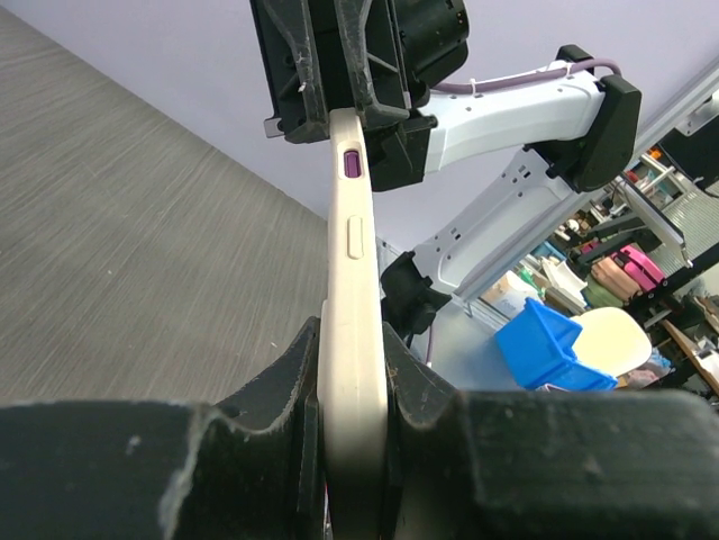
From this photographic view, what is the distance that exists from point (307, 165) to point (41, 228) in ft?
1.52

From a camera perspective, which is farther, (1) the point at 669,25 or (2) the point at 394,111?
(1) the point at 669,25

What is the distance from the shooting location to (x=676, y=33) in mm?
679

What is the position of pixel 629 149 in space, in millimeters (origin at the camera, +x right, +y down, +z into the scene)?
(274, -125, 444)

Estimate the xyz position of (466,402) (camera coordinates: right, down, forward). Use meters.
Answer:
(0.009, 0.011, 0.036)

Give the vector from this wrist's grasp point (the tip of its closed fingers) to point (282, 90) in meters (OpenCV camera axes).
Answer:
(-0.035, -0.107, 0.066)

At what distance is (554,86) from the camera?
1.292ft

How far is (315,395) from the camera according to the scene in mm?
84

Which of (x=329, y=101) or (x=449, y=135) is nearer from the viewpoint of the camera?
(x=329, y=101)

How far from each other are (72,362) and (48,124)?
1.133 feet

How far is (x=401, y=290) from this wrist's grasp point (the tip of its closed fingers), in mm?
429

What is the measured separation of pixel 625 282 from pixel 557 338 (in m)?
3.85

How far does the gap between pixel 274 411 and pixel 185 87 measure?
0.79 m

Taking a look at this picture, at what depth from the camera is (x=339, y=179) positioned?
134 mm

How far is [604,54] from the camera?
27.44 inches

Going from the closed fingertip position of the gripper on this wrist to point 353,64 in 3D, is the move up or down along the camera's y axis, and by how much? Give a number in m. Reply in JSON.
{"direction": "up", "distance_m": 0.093}

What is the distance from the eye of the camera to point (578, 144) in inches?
17.34

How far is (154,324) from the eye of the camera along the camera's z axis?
0.44 m

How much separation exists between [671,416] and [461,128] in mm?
363

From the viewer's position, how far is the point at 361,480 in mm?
79

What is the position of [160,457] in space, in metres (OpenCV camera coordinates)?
(-0.014, 0.013, 0.031)

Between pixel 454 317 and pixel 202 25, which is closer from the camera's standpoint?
pixel 202 25

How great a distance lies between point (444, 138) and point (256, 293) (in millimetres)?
321

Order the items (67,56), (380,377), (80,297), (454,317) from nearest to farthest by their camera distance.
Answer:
(380,377) < (80,297) < (67,56) < (454,317)

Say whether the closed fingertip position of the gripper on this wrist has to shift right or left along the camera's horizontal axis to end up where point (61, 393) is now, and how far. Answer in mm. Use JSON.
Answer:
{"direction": "left", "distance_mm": 235}

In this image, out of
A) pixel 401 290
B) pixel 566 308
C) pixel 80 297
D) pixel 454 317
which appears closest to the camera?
pixel 80 297

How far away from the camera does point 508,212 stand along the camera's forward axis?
50.0 centimetres
